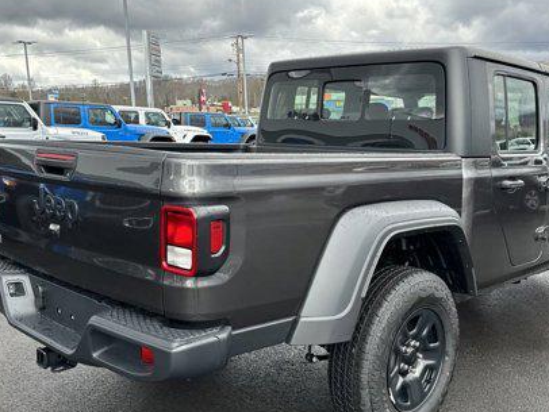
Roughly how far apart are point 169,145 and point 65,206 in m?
1.19

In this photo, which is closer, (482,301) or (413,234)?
(413,234)

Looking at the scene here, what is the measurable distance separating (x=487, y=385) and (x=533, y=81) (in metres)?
1.95

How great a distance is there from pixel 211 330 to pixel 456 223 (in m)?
1.38

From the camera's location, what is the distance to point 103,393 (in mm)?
3292

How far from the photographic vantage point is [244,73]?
47.9 meters

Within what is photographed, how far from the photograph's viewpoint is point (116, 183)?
2.24 metres

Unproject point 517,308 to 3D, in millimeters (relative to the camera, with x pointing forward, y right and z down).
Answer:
(4734, 2020, 855)

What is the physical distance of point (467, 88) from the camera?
10.2 feet

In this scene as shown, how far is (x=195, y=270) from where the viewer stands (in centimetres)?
204

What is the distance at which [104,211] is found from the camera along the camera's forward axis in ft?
7.64

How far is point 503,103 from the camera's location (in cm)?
339

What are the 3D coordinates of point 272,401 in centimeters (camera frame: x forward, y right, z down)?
(319, -1, 108)

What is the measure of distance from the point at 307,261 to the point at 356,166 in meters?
0.48

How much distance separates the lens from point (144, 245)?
2.18 meters

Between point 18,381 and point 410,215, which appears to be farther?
point 18,381

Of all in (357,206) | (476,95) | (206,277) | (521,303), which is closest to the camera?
(206,277)

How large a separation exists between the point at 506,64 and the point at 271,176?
2.03 meters

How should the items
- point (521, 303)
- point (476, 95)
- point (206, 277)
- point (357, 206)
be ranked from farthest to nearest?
point (521, 303)
point (476, 95)
point (357, 206)
point (206, 277)

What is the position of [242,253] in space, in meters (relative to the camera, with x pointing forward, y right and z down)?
(2.12, -0.11, 0.17)

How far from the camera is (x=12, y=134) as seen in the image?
11.9 m

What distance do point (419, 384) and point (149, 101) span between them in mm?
33011

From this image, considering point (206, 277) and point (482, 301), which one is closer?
point (206, 277)
